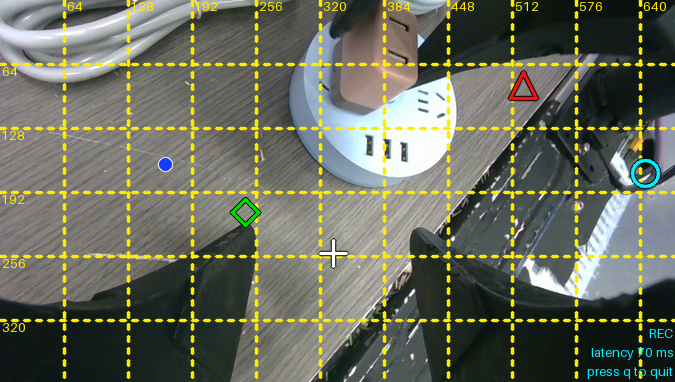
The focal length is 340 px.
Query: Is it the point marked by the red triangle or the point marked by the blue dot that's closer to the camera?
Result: the point marked by the blue dot
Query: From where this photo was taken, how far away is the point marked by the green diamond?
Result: approx. 193 mm
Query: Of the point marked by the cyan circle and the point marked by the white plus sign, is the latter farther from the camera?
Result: no
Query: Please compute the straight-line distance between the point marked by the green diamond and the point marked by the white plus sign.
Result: approx. 57 mm
